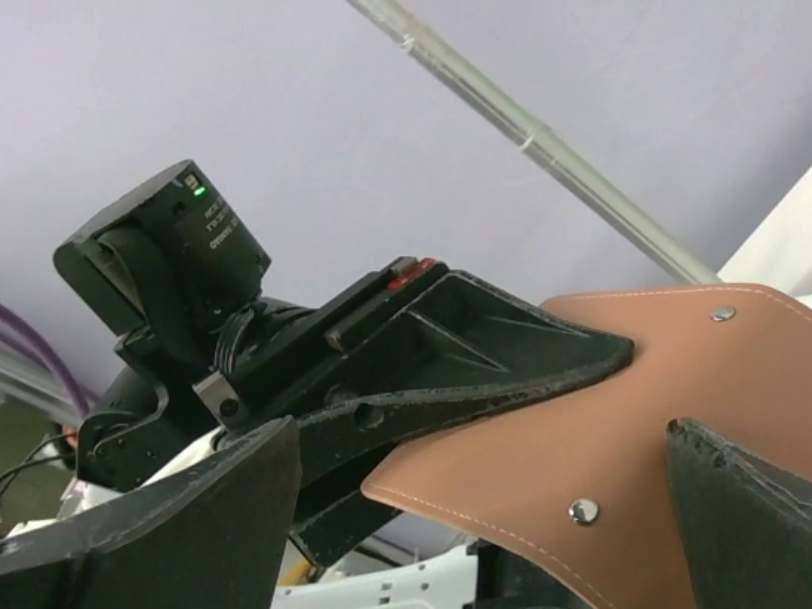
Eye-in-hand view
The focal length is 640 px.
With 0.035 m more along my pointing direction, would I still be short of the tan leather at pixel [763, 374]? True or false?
false
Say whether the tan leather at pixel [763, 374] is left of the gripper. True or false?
false
